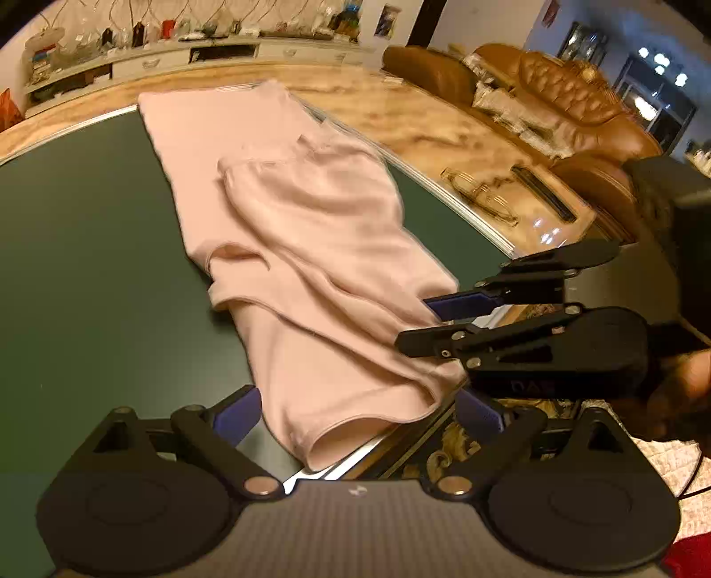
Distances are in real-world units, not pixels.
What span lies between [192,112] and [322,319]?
1.368ft

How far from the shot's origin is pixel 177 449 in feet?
0.273

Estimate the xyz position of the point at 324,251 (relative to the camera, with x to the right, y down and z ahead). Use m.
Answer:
(-0.025, -0.045, 0.246)

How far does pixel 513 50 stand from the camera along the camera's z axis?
1481 millimetres

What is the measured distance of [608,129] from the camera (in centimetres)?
125.8

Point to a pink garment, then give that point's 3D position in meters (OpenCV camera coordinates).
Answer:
(302, 249), at (-0.041, -0.046, 0.242)

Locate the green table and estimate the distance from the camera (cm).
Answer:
(89, 249), 21.5 cm

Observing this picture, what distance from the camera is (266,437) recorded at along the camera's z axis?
6.81 inches

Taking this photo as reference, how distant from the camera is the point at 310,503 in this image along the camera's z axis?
0.057 metres

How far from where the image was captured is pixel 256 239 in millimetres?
250

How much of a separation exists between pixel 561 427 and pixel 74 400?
0.244 metres

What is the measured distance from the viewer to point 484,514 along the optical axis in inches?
2.07

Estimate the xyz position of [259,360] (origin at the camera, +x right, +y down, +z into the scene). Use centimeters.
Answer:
(-5.7, 2.7, 18.8)

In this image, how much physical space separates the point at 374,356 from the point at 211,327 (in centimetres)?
10.9

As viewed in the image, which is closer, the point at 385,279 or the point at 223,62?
the point at 385,279

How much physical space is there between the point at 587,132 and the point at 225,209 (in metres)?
1.950

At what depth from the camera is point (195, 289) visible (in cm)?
22.3

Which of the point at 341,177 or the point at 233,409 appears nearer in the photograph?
the point at 233,409

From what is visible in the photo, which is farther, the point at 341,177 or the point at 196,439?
the point at 341,177
